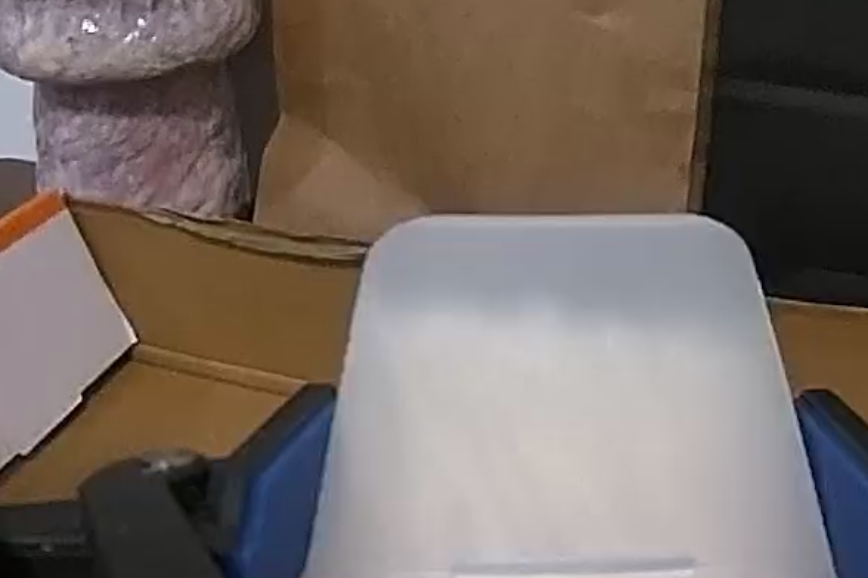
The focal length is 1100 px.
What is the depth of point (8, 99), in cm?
61.7
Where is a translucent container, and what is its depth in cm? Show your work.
Position in the image: (570, 506)
Edges: (326, 474), (809, 479)
Size in pixels = √((809 − 326)² + (479 − 474)²) = 483 px
Physical size ≈ 5.2 cm
Distance = focal length × physical size ÷ size in pixels = 1100 × 5.2 ÷ 483 = 11.8 cm
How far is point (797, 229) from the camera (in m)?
0.373
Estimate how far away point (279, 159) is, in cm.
49.5
